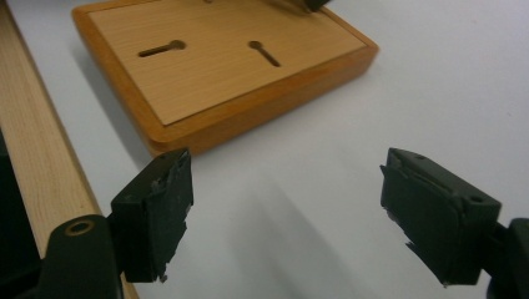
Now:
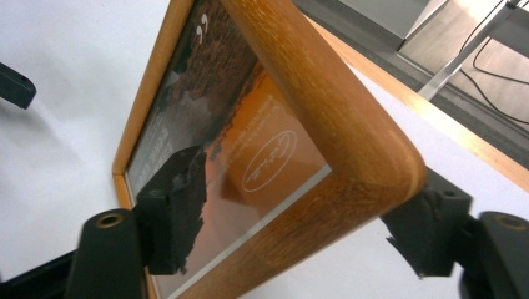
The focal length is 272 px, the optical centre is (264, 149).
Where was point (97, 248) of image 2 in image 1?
on the gripper
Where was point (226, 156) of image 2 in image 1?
out of view
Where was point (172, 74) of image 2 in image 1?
out of view
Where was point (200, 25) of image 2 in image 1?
out of view
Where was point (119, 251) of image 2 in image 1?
on the gripper
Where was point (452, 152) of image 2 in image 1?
out of view
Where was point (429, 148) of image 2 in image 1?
out of view
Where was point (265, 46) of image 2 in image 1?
out of view
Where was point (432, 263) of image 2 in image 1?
on the gripper
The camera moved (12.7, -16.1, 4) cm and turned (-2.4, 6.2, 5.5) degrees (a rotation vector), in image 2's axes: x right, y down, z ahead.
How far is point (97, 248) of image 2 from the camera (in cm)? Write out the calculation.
In image 1: it moves with the camera, so can't triangulate
Estimated depth: about 5.8 cm
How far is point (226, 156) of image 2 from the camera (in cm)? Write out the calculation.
In image 1: out of view, so can't triangulate
Estimated depth: about 9.7 cm
